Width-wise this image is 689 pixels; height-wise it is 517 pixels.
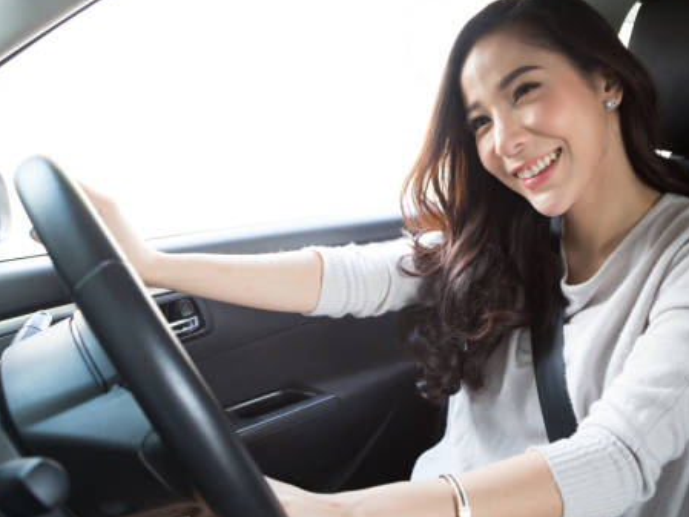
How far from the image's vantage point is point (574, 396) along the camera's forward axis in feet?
3.44

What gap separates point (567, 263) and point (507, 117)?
12.4 inches

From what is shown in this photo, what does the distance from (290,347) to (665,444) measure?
918mm

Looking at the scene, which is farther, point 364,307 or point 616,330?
point 364,307

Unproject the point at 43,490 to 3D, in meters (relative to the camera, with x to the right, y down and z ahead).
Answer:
(-0.28, 0.21, 0.60)

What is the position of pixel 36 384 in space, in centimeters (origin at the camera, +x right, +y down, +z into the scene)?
(-38, 16, 81)

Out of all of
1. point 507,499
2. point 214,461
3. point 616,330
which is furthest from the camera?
point 616,330

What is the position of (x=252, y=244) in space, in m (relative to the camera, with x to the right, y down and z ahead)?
(-0.23, -0.03, 1.58)

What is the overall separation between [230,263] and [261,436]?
0.43m

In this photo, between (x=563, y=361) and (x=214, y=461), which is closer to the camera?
(x=214, y=461)

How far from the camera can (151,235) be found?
5.19 feet

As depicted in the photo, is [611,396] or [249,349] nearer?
[611,396]

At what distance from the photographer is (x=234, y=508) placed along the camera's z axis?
61 centimetres

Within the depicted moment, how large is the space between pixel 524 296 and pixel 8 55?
1007 mm

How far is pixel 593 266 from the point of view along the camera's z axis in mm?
1175

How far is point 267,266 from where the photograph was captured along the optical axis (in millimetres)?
1236

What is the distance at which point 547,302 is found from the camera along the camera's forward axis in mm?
1205

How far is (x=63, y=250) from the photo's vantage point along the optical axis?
620 millimetres

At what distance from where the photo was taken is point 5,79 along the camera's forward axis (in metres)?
1.14

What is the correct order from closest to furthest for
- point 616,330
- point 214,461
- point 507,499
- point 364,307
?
point 214,461 → point 507,499 → point 616,330 → point 364,307

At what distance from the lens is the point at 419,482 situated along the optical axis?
0.83m

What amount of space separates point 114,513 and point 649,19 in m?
1.32

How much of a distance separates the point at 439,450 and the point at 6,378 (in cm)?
82
